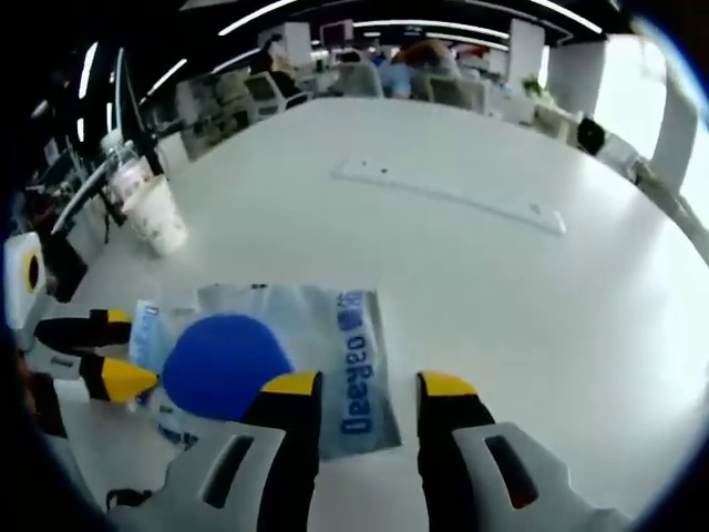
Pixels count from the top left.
Guess how far the spot at <348, 376> is from the lens. In centimeters, please. Number only. -> 11.8
how far apart the long white strip located at <449, 198> and the spot at <329, 435>
In centimeters, please. Number only. -> 24.2
depth of the long white strip located at <449, 198>
In centimeters, please. Number only. -> 23.9
Judging from the image, how far is the spot at <275, 77> from the spot at <326, 246> in centimeters? Number only. -> 219.1
Say the depth of the spot at <527, 358>. In centimeters, please. Number only. -> 12.5
